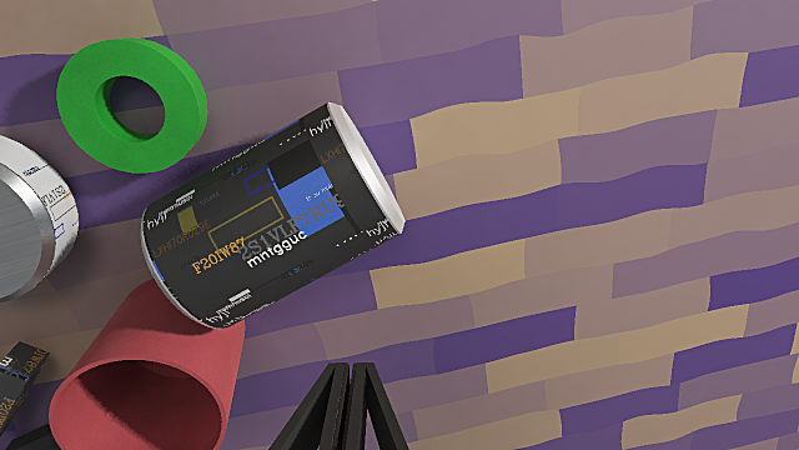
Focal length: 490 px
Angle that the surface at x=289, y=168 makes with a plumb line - 47 degrees
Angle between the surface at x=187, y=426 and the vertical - 1 degree
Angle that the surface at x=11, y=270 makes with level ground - 0 degrees
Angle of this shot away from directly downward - 25 degrees
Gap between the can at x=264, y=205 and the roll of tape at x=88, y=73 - 0.5 inches
